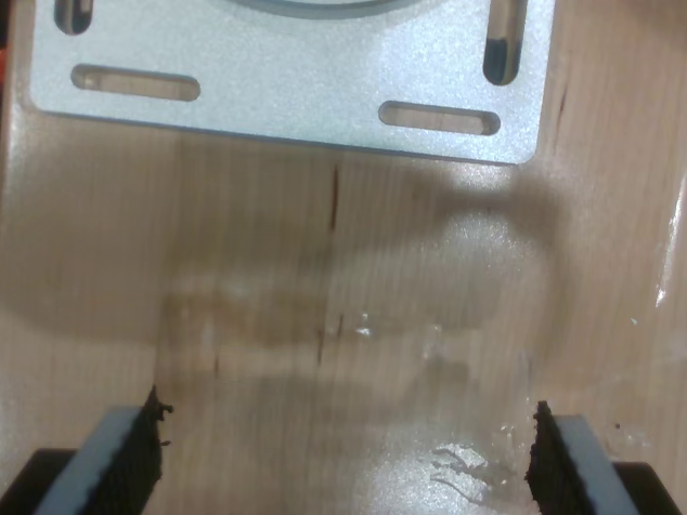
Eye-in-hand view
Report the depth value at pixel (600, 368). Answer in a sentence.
In camera coordinates, pixel (600, 368) has a depth of 7.5 inches.
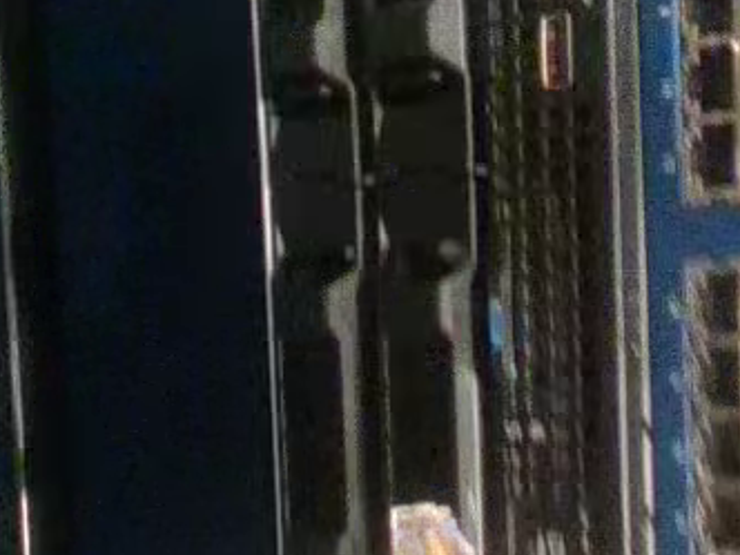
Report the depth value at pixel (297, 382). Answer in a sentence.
In camera coordinates, pixel (297, 382) has a depth of 11.6 inches.
